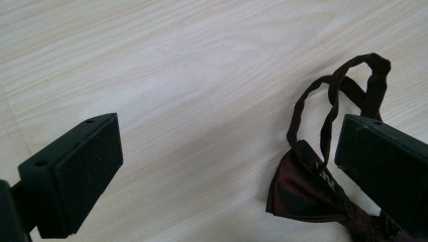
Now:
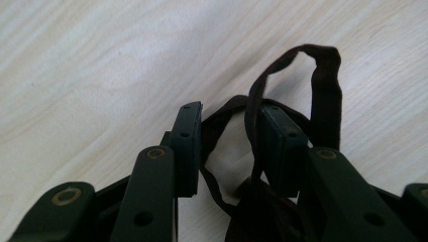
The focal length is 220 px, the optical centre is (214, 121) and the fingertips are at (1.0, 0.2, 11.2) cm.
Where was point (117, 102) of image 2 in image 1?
[212, 73]
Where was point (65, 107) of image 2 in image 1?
[175, 68]
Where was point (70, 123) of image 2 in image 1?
[175, 79]
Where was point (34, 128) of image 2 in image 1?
[148, 77]
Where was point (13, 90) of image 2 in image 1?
[142, 49]
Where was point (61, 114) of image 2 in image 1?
[170, 72]
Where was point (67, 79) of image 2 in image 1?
[182, 51]
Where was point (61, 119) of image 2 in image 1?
[169, 75]
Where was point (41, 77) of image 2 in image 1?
[165, 46]
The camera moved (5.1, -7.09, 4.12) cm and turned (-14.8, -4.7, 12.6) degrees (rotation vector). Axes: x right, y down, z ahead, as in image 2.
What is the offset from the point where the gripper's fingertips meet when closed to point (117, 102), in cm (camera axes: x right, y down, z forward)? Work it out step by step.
In image 1: (212, 73)
Lens distortion: small
With the camera's turn undone = (212, 73) rotated by (14.8, 4.7, -12.6) degrees = (213, 9)
Disparity in x = 213 − 117 = 96 px
Pixels from centre = 213 − 214 = -1 px
Depth = (focal length × move right − pixels from centre × move ahead) ÷ disparity = (220 × 5.1 − (-1) × 4.12) ÷ 96 = (1122 − (-4.12)) ÷ 96 = 1126.12 ÷ 96 = 11.7 cm
Right of the camera = (x − centre x) × depth ÷ focal length = (117 − 214) × 11.7 ÷ 220 = -5.2 cm
Down from the camera = (y − centre y) × depth ÷ focal length = (102 − 121) × 11.7 ÷ 220 = -1.0 cm
From the fingertips = (right, down, depth) − fingertips = (-5.2, -1.0, 11.7) − (1.0, 0.2, 11.2) = (-6.2, -1.2, 0.5) cm
Would closing now pinch that exact spot? no
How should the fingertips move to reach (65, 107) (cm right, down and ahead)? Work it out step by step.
In image 1: (175, 68)
Lens distortion: small
With the camera's turn undone = (175, 68) rotated by (14.8, 4.7, -12.6) degrees = (172, 13)
Disparity in x = 172 − 65 = 107 px
Pixels from centre = 172 − 214 = -42 px
Depth = (focal length × move right − pixels from centre × move ahead) ÷ disparity = (220 × 5.1 − (-42) × 4.12) ÷ 107 = (1122 − (-173.04)) ÷ 107 = 1295.04 ÷ 107 = 12.1 cm
Right of the camera = (x − centre x) × depth ÷ focal length = (65 − 214) × 12.1 ÷ 220 = -8.2 cm
Down from the camera = (y − centre y) × depth ÷ focal length = (107 − 121) × 12.1 ÷ 220 = -0.8 cm
From the fingertips = (right, down, depth) − fingertips = (-8.2, -0.8, 12.1) − (1.0, 0.2, 11.2) = (-9.2, -1.0, 0.9) cm
Would closing now pinch that exact spot? no
